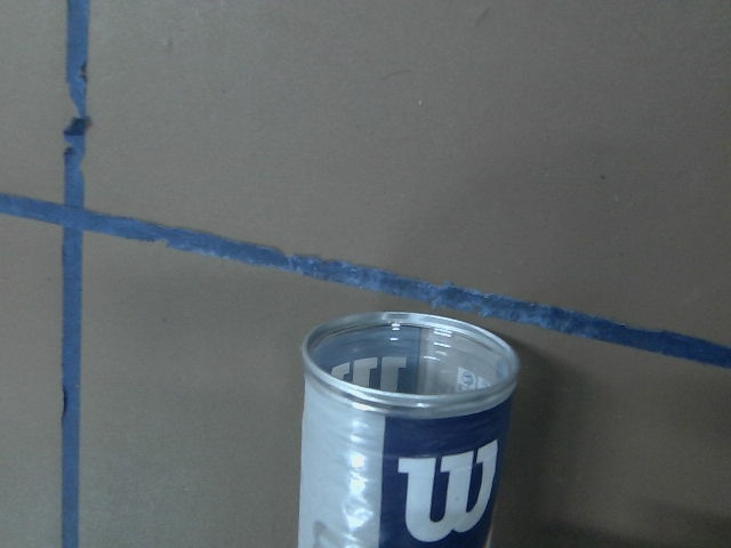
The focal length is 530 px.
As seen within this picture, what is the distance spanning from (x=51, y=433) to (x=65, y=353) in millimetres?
48

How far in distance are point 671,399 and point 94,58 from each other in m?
0.278

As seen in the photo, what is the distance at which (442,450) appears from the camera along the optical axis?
0.166 m

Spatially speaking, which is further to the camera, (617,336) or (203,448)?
(203,448)

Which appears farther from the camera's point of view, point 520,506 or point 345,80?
point 520,506

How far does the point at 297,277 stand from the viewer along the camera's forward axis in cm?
23.1

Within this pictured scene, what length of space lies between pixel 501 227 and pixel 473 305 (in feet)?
0.111

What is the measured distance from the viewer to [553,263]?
0.211 m

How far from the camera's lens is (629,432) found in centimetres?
22.1

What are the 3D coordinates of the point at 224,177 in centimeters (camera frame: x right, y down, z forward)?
(-6.0, -4.3, 22.7)

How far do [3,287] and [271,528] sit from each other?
0.583 ft

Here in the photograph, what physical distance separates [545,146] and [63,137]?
0.675 ft

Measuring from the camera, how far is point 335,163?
21.7cm

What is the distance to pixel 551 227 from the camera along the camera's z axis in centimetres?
20.8

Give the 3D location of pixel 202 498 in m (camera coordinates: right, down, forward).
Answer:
(-0.083, 0.112, 0.269)

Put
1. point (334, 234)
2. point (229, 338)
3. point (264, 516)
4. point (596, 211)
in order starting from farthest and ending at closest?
point (264, 516) > point (229, 338) > point (334, 234) > point (596, 211)

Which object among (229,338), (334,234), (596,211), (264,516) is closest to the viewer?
(596,211)

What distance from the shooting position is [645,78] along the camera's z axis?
0.626ft

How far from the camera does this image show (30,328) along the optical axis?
263mm

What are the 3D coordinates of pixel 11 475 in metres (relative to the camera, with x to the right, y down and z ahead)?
(-0.193, 0.108, 0.288)

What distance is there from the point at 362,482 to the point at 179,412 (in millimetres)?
126

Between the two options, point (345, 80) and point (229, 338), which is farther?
point (229, 338)

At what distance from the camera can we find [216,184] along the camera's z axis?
0.749ft
